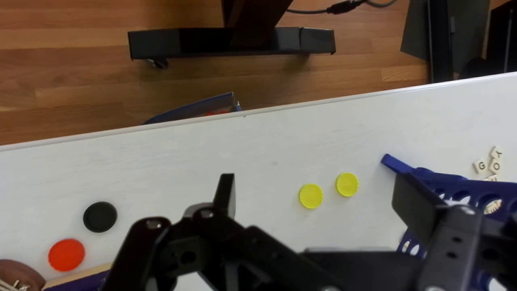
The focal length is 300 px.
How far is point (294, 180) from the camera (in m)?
0.381
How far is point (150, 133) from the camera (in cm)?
34.2
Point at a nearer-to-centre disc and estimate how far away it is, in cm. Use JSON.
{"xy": [311, 195], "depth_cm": 38.4}
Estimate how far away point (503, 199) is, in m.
0.275
